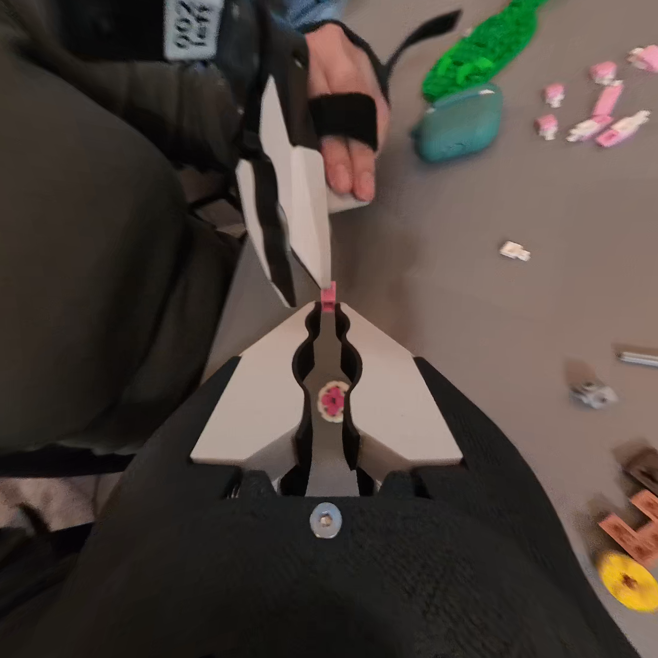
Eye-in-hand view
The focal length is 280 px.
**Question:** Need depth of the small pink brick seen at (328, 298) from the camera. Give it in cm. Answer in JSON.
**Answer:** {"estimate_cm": 14.3}

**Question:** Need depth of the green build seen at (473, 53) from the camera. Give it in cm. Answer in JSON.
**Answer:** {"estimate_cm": 23.3}

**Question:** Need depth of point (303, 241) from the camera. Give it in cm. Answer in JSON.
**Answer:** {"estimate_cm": 13.5}

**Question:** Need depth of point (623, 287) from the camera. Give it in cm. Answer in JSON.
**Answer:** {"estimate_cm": 14.3}

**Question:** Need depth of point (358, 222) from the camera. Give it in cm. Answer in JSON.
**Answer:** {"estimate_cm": 24.9}

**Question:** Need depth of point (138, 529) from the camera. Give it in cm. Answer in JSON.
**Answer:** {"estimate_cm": 5.3}

